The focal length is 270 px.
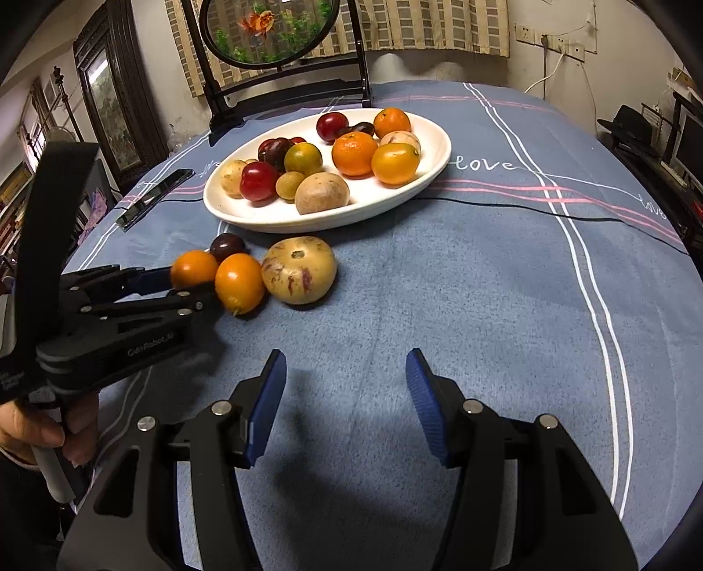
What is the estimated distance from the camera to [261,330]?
0.520 ft

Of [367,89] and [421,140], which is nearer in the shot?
[421,140]

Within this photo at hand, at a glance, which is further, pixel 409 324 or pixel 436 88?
pixel 436 88

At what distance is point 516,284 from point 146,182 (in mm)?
603

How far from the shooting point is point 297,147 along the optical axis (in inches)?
9.25

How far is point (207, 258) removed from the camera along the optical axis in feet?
0.55

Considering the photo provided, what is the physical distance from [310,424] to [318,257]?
0.09 metres

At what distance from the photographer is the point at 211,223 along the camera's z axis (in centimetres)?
25.0

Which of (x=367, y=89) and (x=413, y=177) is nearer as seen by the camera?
(x=413, y=177)

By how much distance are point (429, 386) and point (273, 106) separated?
602 millimetres

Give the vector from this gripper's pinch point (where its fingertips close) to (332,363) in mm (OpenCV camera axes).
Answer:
(-9, 3, 9)

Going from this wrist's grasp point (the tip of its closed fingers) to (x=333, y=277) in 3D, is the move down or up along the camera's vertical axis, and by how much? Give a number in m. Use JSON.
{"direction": "up", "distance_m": 0.042}

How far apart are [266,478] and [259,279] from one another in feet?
0.37

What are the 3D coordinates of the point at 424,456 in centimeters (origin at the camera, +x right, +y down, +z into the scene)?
(3.4, 7.6, 10.0)

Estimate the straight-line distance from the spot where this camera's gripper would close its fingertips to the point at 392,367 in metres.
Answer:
0.02

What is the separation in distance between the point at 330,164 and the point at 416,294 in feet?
0.63

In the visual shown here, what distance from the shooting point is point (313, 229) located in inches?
7.27

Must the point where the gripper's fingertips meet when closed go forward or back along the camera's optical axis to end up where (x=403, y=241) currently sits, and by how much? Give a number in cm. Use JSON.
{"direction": "forward", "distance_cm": 5.7}

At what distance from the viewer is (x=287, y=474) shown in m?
0.10

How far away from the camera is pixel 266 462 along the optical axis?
108 millimetres

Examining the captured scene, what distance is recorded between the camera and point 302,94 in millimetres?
452

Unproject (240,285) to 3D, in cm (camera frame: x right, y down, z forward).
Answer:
(-6.4, -0.1, 15.1)

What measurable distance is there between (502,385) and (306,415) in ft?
0.32

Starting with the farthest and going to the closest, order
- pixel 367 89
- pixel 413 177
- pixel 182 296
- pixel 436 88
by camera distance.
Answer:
pixel 436 88 > pixel 367 89 > pixel 413 177 > pixel 182 296

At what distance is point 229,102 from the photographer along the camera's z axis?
1046 millimetres

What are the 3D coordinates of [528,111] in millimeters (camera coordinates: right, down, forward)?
(320, -311, 323)

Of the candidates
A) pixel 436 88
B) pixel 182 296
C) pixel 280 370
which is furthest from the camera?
pixel 436 88
